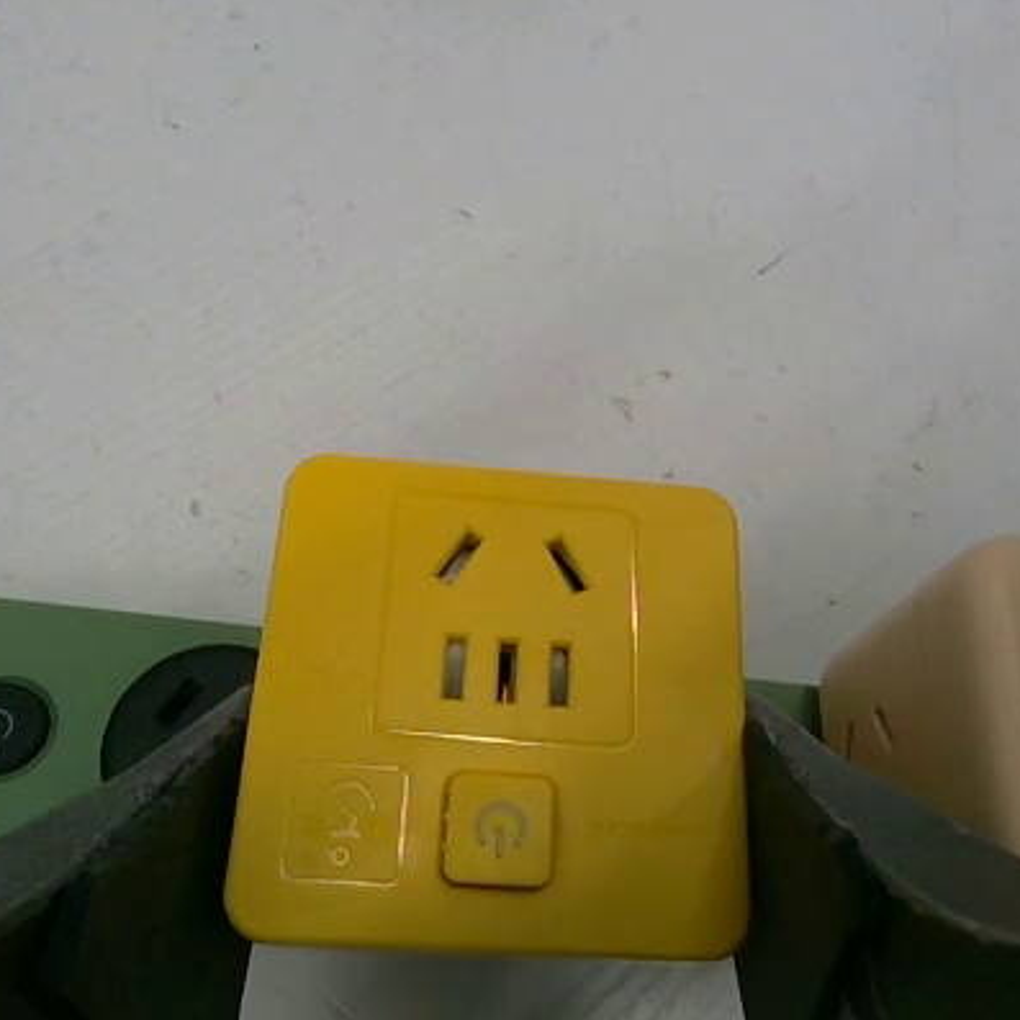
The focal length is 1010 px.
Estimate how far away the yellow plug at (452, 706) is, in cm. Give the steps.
True size ~ 5.6 cm
Edge pixels: (255, 698), (740, 719)
Size in pixels = sqrt((740 - 255)**2 + (719 - 698)**2) = 485 px
Depth = focal length * true size / size in pixels = 1010 * 5.6 / 485 = 11.7 cm
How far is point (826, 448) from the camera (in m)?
0.250
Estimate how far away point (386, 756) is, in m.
0.111
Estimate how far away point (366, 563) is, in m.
0.120
